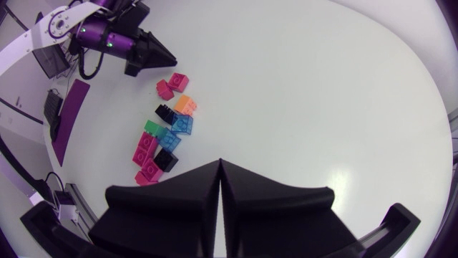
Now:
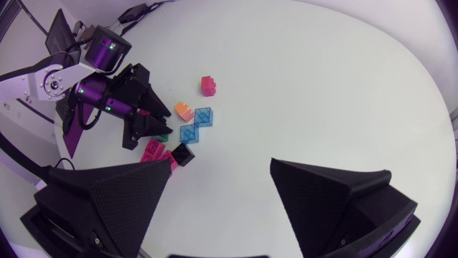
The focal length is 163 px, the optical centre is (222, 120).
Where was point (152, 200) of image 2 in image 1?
on the gripper
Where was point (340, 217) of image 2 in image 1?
on the gripper
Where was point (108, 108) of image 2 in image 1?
moved
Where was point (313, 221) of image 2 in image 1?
on the gripper
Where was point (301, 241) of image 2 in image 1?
on the gripper
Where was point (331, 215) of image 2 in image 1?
on the gripper
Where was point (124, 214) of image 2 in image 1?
on the gripper
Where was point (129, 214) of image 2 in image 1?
on the gripper
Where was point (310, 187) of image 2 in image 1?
on the gripper
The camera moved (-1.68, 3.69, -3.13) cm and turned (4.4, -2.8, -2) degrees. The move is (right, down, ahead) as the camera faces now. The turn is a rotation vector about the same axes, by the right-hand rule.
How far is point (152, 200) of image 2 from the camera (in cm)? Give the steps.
In image 1: it moves with the camera, so can't triangulate
Depth by eye ~ 8.2 cm
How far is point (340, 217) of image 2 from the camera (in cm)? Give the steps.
In image 1: it moves with the camera, so can't triangulate
Depth by eye ~ 4.1 cm
